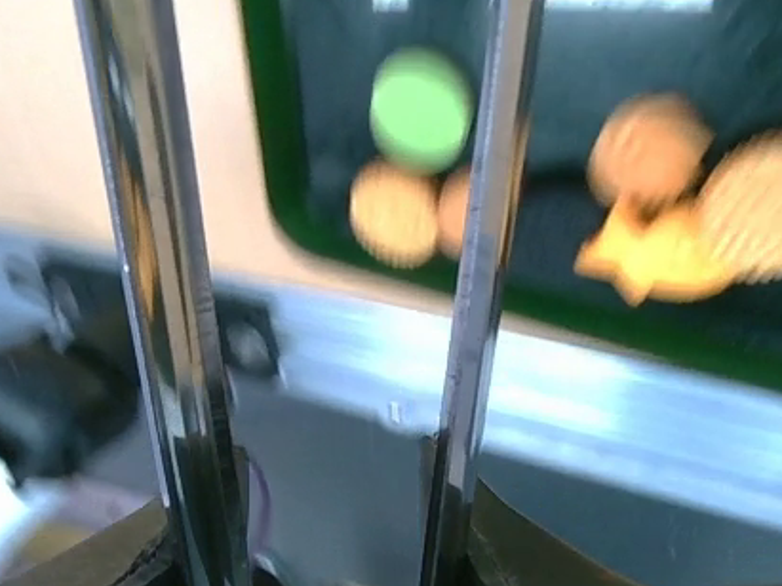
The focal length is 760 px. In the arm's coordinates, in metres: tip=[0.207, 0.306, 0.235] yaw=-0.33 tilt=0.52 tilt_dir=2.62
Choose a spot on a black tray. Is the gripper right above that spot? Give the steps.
Black tray: pixel (777, 27)
Where the gripper would land: (614, 69)
Gap right in the image ~ 0.048 m
Gap up in the image ~ 0.024 m
Image right, in the arm's axes = (cos(yaw), sin(yaw)) = (cos(-0.33), sin(-0.33)) = (0.946, -0.324)
Image up, in the arm's axes = (-sin(yaw), cos(yaw)) = (0.324, 0.946)
Move = gap right * image right + gap up * image up = 0.048 * (0.946, -0.324) + 0.024 * (0.324, 0.946) = (0.053, 0.007) m
New position = tip + move = (0.207, 0.306) + (0.053, 0.007) = (0.260, 0.313) m
Distance to move = sqrt(0.053**2 + 0.007**2) = 0.053 m
Lined up (within 0.02 m)? 0.053 >= 0.02, so no
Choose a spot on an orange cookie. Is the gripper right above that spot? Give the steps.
Orange cookie: pixel (391, 214)
Where the gripper would land: (614, 69)
Gap right in the image ~ -0.084 m
Gap up in the image ~ -0.081 m
Image right, in the arm's axes = (cos(yaw), sin(yaw)) = (cos(-0.33), sin(-0.33)) = (0.946, -0.324)
Image up, in the arm's axes = (-sin(yaw), cos(yaw)) = (0.324, 0.946)
Move = gap right * image right + gap up * image up = -0.084 * (0.946, -0.324) + (-0.081) * (0.324, 0.946) = (-0.106, -0.049) m
New position = tip + move = (0.207, 0.306) + (-0.106, -0.049) = (0.101, 0.257) m
Distance to move = sqrt((-0.106)**2 + (-0.049)**2) = 0.117 m
Lined up (within 0.02 m)? 0.117 >= 0.02, so no
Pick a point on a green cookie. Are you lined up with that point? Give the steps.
Green cookie: pixel (421, 113)
Where the gripper would land: (614, 69)
Gap right in the image ~ -0.072 m
Gap up in the image ~ -0.029 m
Image right, in the arm's axes = (cos(yaw), sin(yaw)) = (cos(-0.33), sin(-0.33)) = (0.946, -0.324)
Image up, in the arm's axes = (-sin(yaw), cos(yaw)) = (0.324, 0.946)
Move = gap right * image right + gap up * image up = -0.072 * (0.946, -0.324) + (-0.029) * (0.324, 0.946) = (-0.078, -0.004) m
New position = tip + move = (0.207, 0.306) + (-0.078, -0.004) = (0.129, 0.302) m
Distance to move = sqrt((-0.078)**2 + (-0.004)**2) = 0.078 m
Lined up (within 0.02 m)? 0.078 >= 0.02, so no
